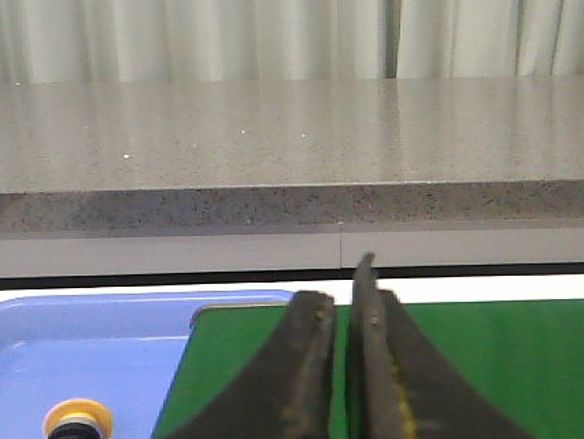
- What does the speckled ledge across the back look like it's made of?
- Stone, perhaps granite
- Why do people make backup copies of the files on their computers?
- So they can get the files back if the originals are lost or damaged.
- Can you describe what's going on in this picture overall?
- A gripper with dark, blurry fingers is held over a flat green surface, with a blue tray-like area to its left. A round orange and black item sits at the lower left. Behind everything is a speckled grey-brown ledge with pale vertical panels above it.
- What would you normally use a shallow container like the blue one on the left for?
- Holding or carrying small items
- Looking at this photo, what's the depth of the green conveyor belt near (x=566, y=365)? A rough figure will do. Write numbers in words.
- thirty-seven centimetres
